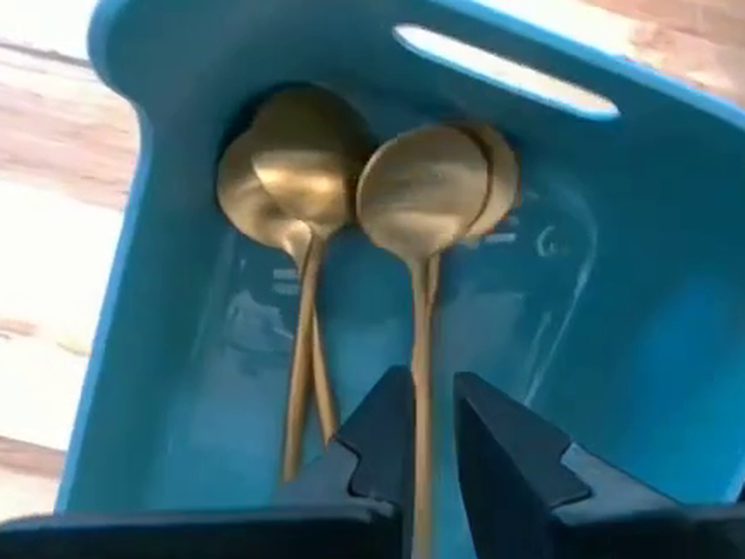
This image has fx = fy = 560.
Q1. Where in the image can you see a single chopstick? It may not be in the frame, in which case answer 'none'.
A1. none

Q2. Locate a blue bin and estimate the distance from the camera (cm). It may not be in the frame, in which case answer 'none'.
A2. <128, 332>, 14 centimetres

